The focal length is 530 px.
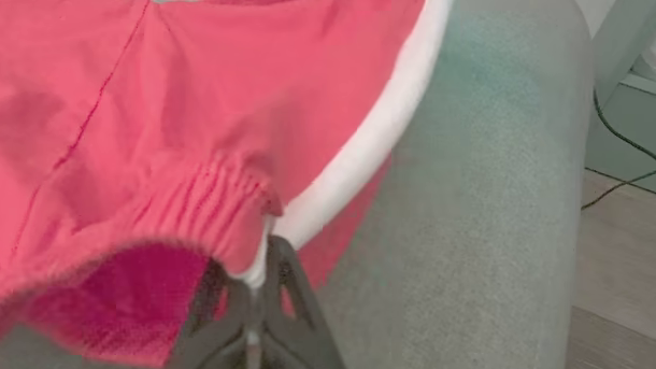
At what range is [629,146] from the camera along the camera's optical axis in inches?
38.60

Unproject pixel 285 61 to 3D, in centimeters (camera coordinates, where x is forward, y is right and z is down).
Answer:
(27.7, -2.2, -6.4)

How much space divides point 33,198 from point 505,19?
367mm

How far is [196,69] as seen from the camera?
0.843ft

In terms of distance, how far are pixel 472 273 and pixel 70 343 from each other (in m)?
0.166

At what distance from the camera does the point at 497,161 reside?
0.295m

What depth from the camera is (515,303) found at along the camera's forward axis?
23.3 cm

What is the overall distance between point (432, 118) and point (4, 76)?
0.217 metres

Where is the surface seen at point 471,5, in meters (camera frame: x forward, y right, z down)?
(0.419, 0.106, -0.134)

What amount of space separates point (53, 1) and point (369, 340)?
0.805 ft

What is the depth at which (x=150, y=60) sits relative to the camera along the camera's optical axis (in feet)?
0.804

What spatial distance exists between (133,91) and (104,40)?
0.047 meters

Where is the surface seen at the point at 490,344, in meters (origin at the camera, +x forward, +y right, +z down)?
(0.215, 0.064, 0.064)

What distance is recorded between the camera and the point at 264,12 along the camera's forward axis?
0.303m

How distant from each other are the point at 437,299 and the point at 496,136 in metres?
0.127

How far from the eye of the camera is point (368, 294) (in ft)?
0.685

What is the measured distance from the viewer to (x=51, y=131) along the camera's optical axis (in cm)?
20.5

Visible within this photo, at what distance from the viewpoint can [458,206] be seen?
26.2 centimetres
